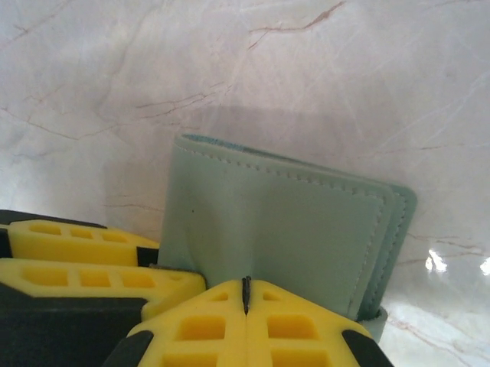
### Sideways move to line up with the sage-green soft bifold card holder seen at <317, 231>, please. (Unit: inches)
Right by 0.8 inches.

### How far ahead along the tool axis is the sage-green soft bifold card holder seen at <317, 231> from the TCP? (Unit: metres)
0.008 metres.

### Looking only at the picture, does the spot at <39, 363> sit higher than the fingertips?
No.

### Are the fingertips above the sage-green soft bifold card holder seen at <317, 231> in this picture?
No.

